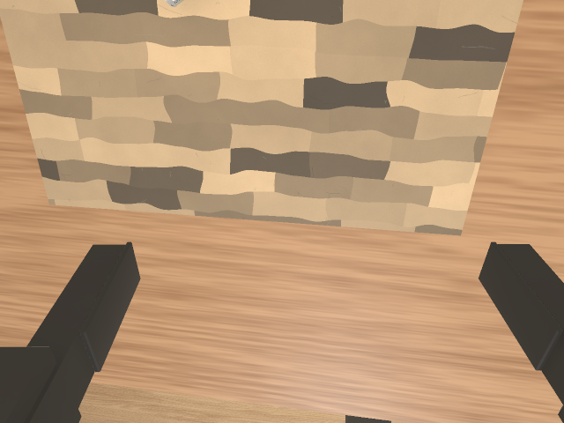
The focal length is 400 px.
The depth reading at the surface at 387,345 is 15 inches.
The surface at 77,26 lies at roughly 11 inches from the camera.
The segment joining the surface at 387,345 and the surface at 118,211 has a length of 11 inches.
